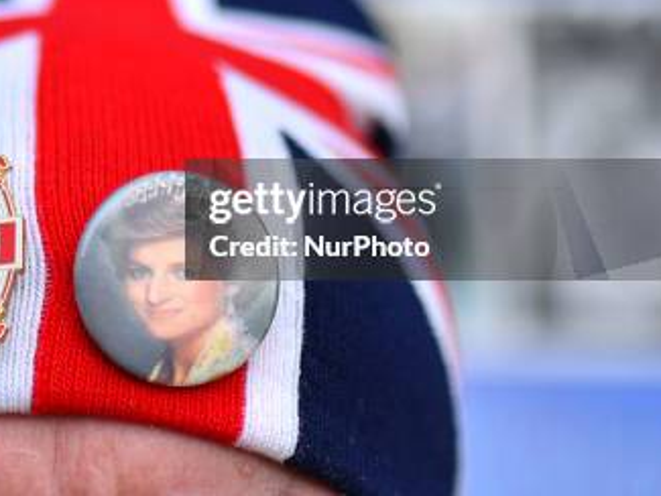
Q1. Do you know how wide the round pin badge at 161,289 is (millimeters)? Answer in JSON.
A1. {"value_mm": 44}

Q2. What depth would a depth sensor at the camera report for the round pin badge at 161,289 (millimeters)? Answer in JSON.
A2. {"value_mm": 459}

